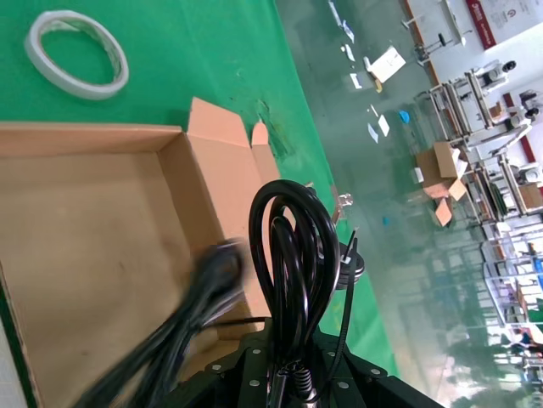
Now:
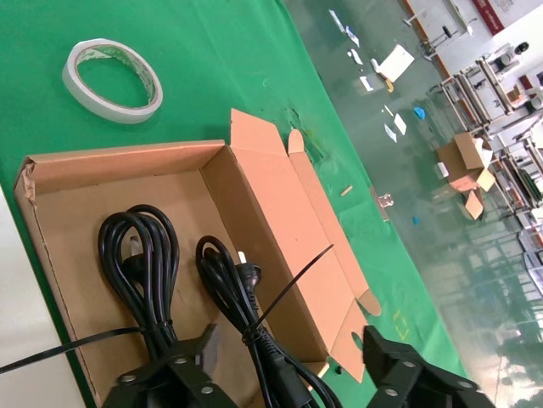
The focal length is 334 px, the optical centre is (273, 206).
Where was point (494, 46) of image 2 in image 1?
[484, 60]
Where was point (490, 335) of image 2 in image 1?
[442, 336]
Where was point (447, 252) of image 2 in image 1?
[413, 255]
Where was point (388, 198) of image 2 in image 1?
[348, 198]
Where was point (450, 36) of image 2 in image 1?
[444, 45]
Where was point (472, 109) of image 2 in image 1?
[455, 119]
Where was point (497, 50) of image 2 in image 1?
[486, 65]
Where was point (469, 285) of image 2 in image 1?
[430, 287]
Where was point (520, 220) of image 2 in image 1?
[485, 231]
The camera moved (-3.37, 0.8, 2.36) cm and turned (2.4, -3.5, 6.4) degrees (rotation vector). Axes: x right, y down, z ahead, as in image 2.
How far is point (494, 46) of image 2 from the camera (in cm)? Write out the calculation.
Match in image 1: (484, 60)
Lens distortion: small
With the camera's turn undone = (484, 60) rotated by (-2.4, 3.5, -6.4) degrees = (492, 47)
Disparity in x = 492 - 494 = -2 px, too small to triangulate
Depth by eye ~ 601.8 cm
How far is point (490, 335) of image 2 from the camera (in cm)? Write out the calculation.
Match in image 1: (442, 336)
Lens distortion: small
With the camera's turn undone = (442, 336) rotated by (-2.4, 3.5, -6.4) degrees = (487, 335)
Disparity in x = 487 - 490 = -3 px, too small to triangulate
Depth by eye ~ 336.3 cm
